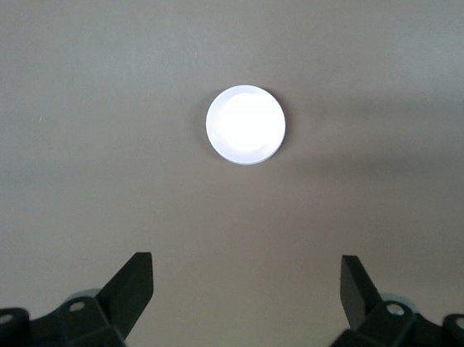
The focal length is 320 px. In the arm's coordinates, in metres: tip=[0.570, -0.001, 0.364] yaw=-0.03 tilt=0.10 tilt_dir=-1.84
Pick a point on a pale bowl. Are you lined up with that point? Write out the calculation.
Pale bowl: pixel (246, 125)
Going straight down, the gripper lands at: (266, 150)
Offset right in the image ≈ -0.031 m
Offset up in the image ≈ 0.042 m
Image right, in the arm's axes = (cos(yaw), sin(yaw)) = (cos(-0.03), sin(-0.03)) = (1.000, -0.030)
Image up, in the arm's axes = (-sin(yaw), cos(yaw)) = (0.030, 1.000)
Move = offset right × image right + offset up × image up = -0.031 × (1.000, -0.030) + 0.042 × (0.030, 1.000) = (-0.030, 0.043) m
Goal = tip + move = (0.570, -0.001) + (-0.030, 0.043) = (0.540, 0.042) m
Length of the move = √((-0.030)² + 0.043²) = 0.052 m
Lined up (within 0.02 m)? 0.052 ≥ 0.02, so no
